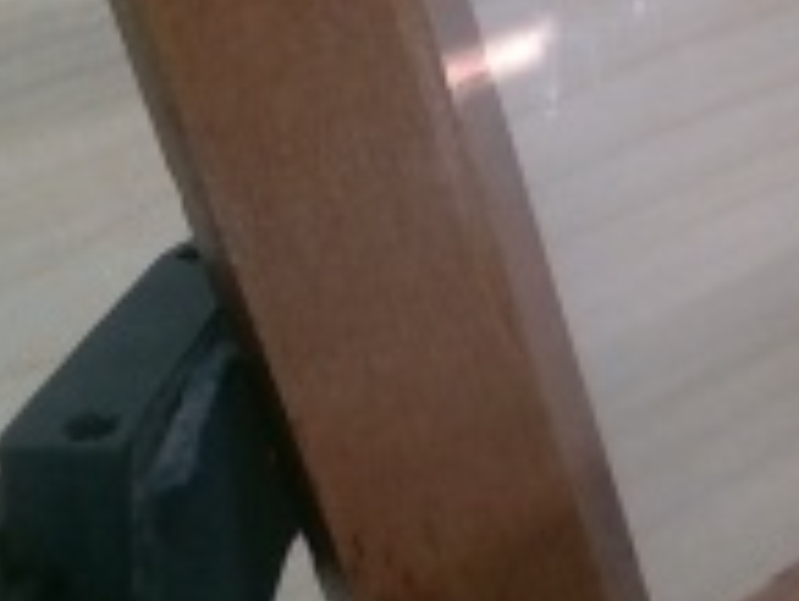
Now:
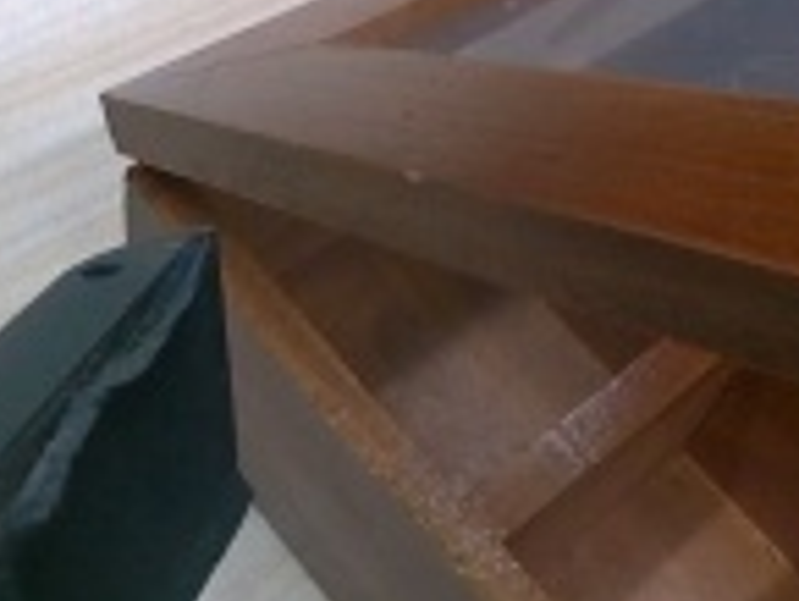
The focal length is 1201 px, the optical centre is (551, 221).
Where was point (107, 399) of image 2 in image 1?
on the gripper
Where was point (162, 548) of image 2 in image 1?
on the gripper
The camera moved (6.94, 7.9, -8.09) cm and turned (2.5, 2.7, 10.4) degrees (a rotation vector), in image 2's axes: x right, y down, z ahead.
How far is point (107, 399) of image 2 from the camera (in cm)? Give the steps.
Match in image 1: it moves with the camera, so can't triangulate
Depth: about 7.7 cm
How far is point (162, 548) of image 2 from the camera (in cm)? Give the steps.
Match in image 1: it moves with the camera, so can't triangulate
Depth: about 8.4 cm
